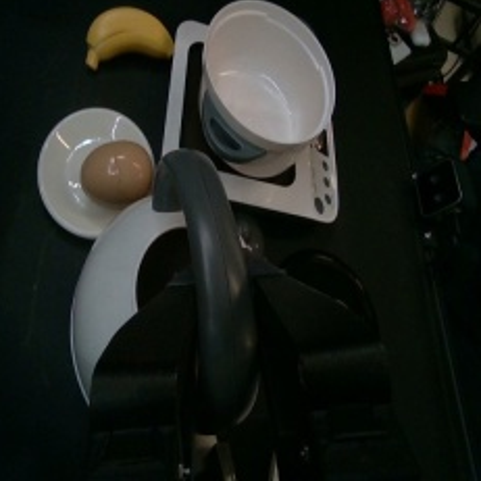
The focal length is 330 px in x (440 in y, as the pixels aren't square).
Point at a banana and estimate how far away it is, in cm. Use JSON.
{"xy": [115, 32], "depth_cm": 37.8}
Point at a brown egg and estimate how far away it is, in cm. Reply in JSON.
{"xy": [121, 173], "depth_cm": 30.4}
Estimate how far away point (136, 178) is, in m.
0.308
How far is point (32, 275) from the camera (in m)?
0.300
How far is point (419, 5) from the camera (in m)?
1.186
